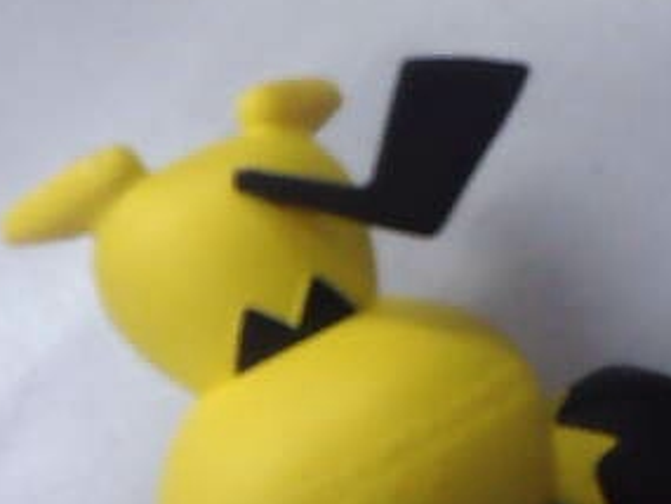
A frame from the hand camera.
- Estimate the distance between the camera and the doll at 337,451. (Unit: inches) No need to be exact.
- The doll at 337,451 lies at roughly 3 inches from the camera.
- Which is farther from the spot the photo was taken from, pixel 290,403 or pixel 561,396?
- Between pixel 290,403 and pixel 561,396, the one lying at greater depth is pixel 561,396.
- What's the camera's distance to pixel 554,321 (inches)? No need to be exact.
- Along the camera's viewing axis, pixel 554,321 is 4 inches out.
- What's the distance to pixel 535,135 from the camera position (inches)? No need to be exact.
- From the viewpoint of this photo, pixel 535,135 is 4 inches away.
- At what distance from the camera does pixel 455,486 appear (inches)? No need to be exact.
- The distance between the camera and pixel 455,486 comes out to 3 inches.
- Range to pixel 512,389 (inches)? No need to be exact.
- Measured from the camera, pixel 512,389 is 3 inches away.
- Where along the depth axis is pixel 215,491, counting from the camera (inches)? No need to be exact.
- As far as I can tell, pixel 215,491 is 3 inches from the camera.
